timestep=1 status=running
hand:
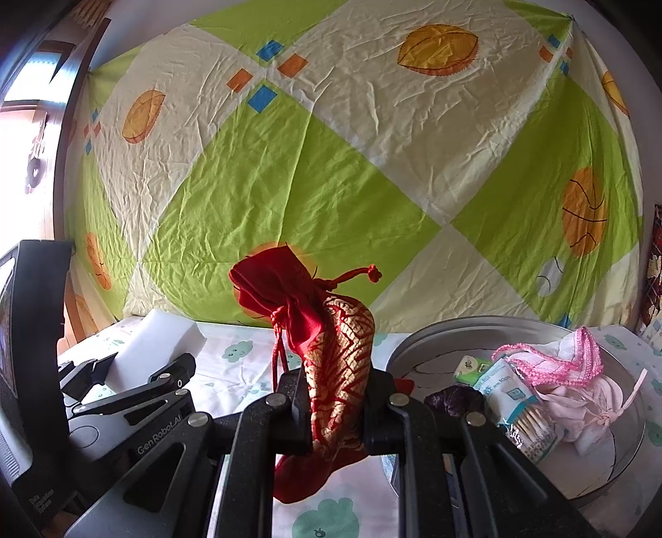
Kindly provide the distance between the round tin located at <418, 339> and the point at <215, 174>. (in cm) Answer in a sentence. The actual distance between the round tin located at <418, 339> and the point at <215, 174> is close to 37.3 centimetres.
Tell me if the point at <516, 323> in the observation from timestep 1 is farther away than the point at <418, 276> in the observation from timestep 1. nope
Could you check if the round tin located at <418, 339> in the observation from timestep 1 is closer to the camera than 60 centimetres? yep
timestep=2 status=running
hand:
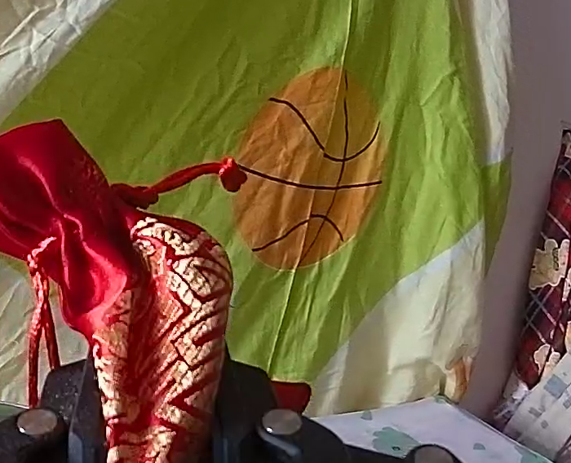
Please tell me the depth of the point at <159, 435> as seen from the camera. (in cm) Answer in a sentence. The range from the camera to the point at <159, 435> is 7.9 centimetres.
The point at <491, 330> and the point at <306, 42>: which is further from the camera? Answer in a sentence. Between the point at <306, 42> and the point at <491, 330>, the one that lies farther from the camera is the point at <491, 330>.
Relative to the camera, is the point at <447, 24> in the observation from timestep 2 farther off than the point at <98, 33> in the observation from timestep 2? yep
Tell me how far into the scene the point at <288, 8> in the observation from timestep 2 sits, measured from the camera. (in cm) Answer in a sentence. The distance from the camera to the point at <288, 8> in the observation from timestep 2 is 38.1 centimetres.
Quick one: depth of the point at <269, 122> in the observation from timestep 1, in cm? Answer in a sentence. The depth at the point at <269, 122> in the observation from timestep 1 is 30.8 centimetres.
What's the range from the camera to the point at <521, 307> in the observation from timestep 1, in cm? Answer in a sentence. Along the camera's viewing axis, the point at <521, 307> in the observation from timestep 1 is 34.8 centimetres out.
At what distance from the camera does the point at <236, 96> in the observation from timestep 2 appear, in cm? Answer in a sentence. Looking through the camera, the point at <236, 96> in the observation from timestep 2 is about 37.7 centimetres away.
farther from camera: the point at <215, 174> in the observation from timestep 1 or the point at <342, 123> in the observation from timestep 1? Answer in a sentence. Of the two, the point at <215, 174> in the observation from timestep 1 and the point at <342, 123> in the observation from timestep 1, the farther is the point at <215, 174> in the observation from timestep 1.
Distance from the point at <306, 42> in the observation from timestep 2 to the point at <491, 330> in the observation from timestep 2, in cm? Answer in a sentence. The point at <306, 42> in the observation from timestep 2 lies at a distance from the point at <491, 330> in the observation from timestep 2 of about 39.3 centimetres.
